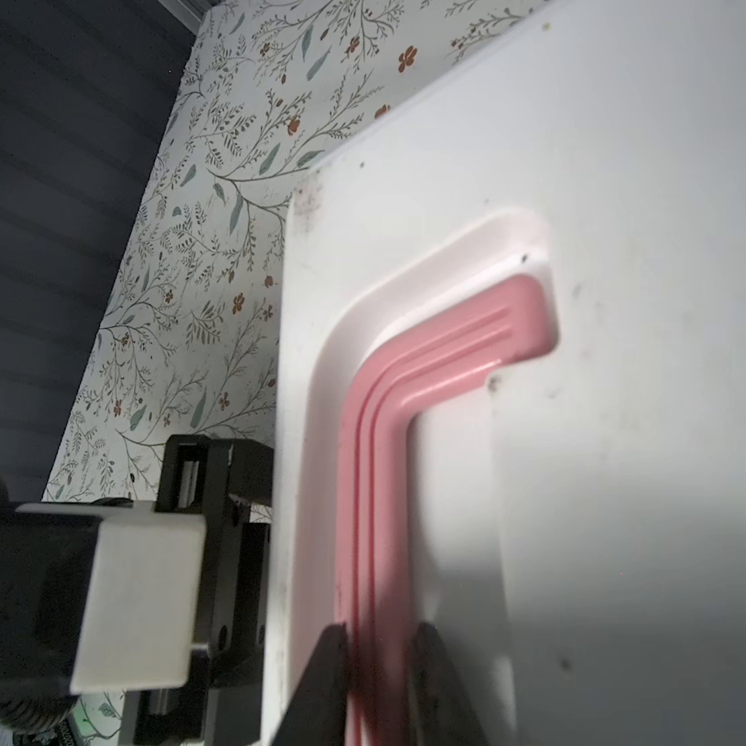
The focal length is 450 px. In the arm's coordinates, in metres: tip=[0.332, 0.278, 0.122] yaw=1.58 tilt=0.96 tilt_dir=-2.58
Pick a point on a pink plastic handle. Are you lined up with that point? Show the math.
Pink plastic handle: at (436, 362)
Where the gripper would land if it went straight down: (375, 650)
Gap right in the image ≈ 0.018 m
Gap up in the image ≈ 0.057 m
Image right, in the arm's axes = (cos(yaw), sin(yaw)) = (cos(1.58), sin(1.58)) = (-0.009, 1.000)
Image up, in the arm's axes = (-sin(yaw), cos(yaw)) = (-1.000, -0.009)
Move = gap right × image right + gap up × image up = 0.018 × (-0.009, 1.000) + 0.057 × (-1.000, -0.009) = (-0.057, 0.017) m
Target = tip + move = (0.332, 0.278) + (-0.057, 0.017) = (0.275, 0.295) m
Distance to move = √((-0.057)² + 0.017²) = 0.059 m
Lined up (within 0.02 m)? 0.059 ≥ 0.02, so no
